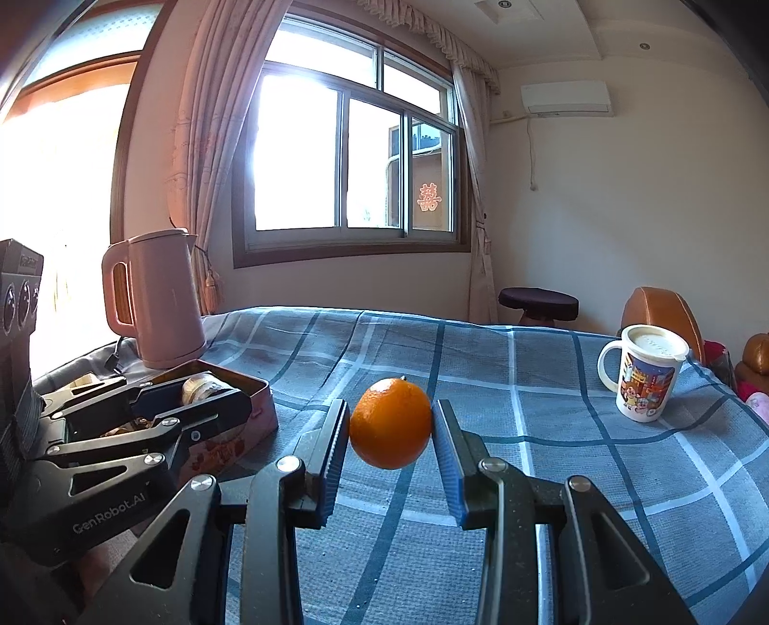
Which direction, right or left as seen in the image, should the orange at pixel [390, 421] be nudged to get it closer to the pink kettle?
Left

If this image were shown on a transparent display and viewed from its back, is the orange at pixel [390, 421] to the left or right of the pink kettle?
Left

